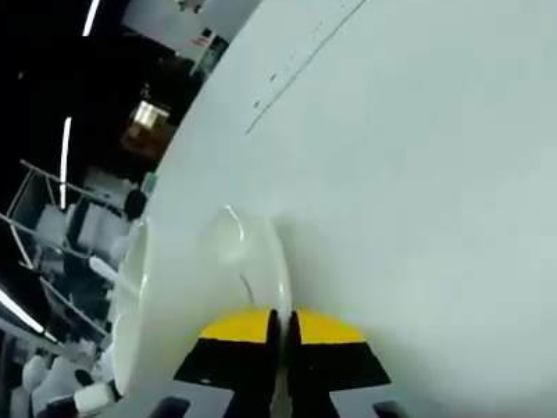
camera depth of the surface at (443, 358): 76 millimetres
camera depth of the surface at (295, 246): 169 millimetres
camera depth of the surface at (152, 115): 5028 millimetres
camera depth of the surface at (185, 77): 4991 millimetres
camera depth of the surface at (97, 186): 5059 millimetres
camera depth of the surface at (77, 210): 2208 millimetres
